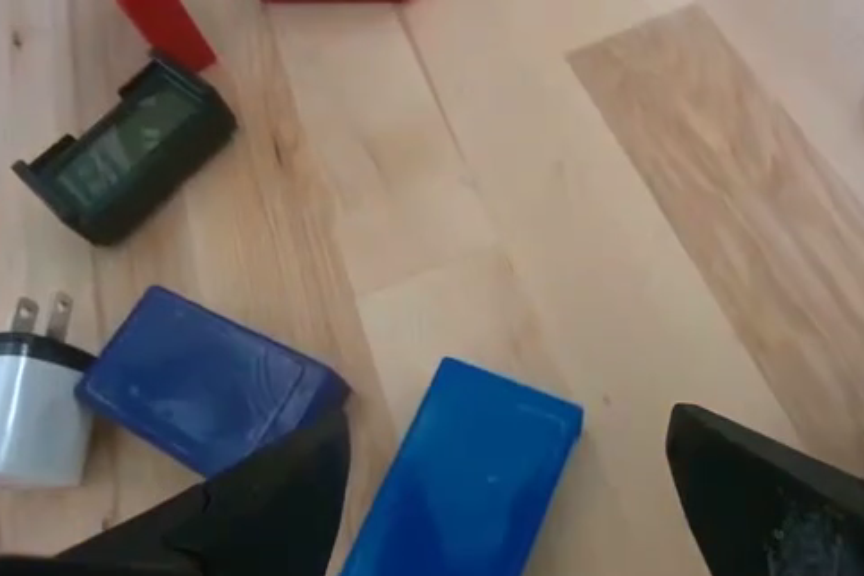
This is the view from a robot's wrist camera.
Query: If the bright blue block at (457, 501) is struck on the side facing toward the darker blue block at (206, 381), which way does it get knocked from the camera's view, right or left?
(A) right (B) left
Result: (A)
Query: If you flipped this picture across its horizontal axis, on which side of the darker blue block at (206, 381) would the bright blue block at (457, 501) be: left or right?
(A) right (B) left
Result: (A)
